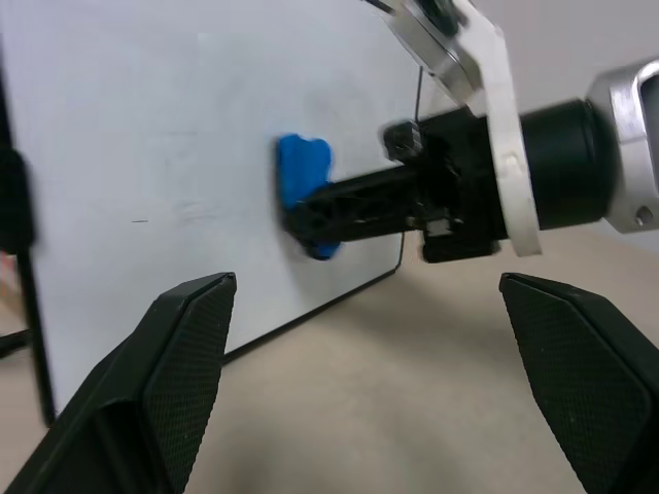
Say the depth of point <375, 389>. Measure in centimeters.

About 22.1 cm

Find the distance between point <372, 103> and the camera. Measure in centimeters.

About 26.7 cm

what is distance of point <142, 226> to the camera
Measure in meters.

About 0.156 m

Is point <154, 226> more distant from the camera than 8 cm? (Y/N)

Y

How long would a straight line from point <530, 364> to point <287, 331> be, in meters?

About 0.178 m

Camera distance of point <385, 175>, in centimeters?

About 17.7 cm

